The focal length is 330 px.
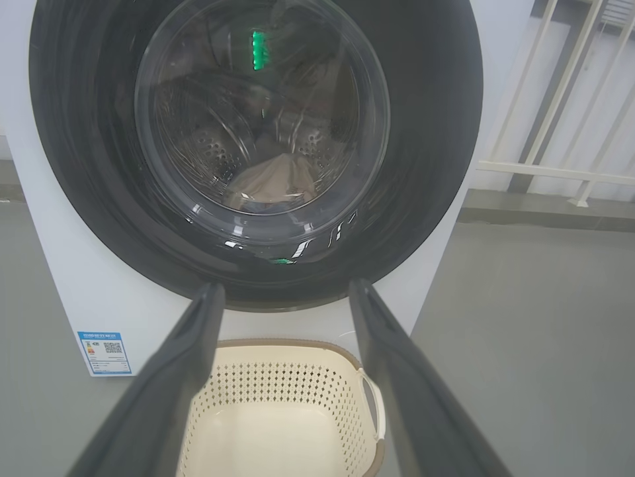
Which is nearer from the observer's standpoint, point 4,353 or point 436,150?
point 436,150

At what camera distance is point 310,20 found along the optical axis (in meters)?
0.320

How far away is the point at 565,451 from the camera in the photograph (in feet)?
1.788

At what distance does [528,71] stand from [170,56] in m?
1.387

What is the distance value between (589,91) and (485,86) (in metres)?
1.323

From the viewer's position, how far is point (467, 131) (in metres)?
0.364

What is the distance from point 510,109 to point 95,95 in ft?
4.660

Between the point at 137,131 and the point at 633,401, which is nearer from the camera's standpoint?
the point at 137,131

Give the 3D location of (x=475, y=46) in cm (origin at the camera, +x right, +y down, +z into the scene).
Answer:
(15.9, -19.2, 32.2)

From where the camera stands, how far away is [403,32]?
1.048 ft

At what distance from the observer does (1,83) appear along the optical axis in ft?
0.960

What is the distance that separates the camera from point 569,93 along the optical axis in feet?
4.259

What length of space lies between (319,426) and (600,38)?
1.630 m

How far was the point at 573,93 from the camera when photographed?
1302 mm

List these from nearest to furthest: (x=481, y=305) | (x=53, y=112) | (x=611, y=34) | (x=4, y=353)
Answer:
(x=53, y=112) → (x=4, y=353) → (x=481, y=305) → (x=611, y=34)

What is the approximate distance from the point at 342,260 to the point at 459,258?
75.9 centimetres

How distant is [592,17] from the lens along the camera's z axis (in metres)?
1.119

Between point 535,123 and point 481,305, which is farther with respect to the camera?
point 535,123

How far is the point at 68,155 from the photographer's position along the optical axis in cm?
31.4

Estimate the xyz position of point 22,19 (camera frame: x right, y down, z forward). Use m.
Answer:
(-0.284, -0.212, 0.272)

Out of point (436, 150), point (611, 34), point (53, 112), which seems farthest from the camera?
point (611, 34)

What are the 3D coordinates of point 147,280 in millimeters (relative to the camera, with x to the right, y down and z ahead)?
(-241, 61, 445)

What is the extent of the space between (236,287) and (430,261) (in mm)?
302
